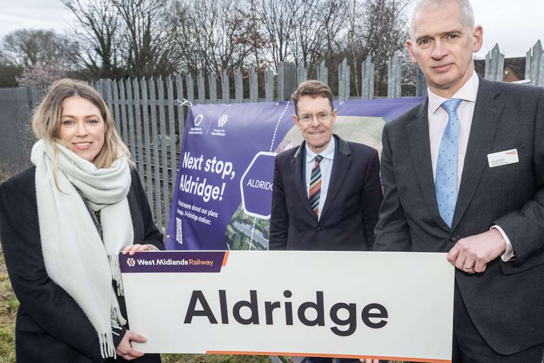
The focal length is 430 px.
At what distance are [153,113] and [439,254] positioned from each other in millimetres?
5209

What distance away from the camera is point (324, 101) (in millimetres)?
2614

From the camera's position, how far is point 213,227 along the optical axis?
4344 mm

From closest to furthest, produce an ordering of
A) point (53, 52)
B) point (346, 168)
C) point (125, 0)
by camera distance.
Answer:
point (346, 168)
point (125, 0)
point (53, 52)

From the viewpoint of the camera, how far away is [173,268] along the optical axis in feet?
7.01

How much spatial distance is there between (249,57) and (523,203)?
27.8m

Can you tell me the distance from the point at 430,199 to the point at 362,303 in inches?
22.6

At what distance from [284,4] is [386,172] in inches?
1143

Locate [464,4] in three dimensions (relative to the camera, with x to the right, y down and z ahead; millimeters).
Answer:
(789, -723, 1711)

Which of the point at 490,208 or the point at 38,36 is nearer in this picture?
the point at 490,208

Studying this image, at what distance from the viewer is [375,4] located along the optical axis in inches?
842

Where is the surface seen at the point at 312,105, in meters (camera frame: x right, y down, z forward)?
(0.25, -0.46, 2.61)

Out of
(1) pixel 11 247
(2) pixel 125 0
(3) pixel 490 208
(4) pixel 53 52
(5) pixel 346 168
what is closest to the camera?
(3) pixel 490 208

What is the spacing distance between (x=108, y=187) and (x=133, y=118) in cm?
499

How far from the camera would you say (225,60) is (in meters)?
28.2

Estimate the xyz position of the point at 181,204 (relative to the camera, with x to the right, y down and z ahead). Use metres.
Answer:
(-0.97, 0.25, 4.90)

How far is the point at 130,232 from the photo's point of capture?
225cm

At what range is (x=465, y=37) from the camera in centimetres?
171

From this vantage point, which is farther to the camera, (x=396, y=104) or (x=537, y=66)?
(x=396, y=104)

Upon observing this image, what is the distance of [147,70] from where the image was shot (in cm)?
2955

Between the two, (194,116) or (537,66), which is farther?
(194,116)

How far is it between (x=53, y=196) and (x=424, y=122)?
1646 mm

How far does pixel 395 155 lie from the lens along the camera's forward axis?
1926mm
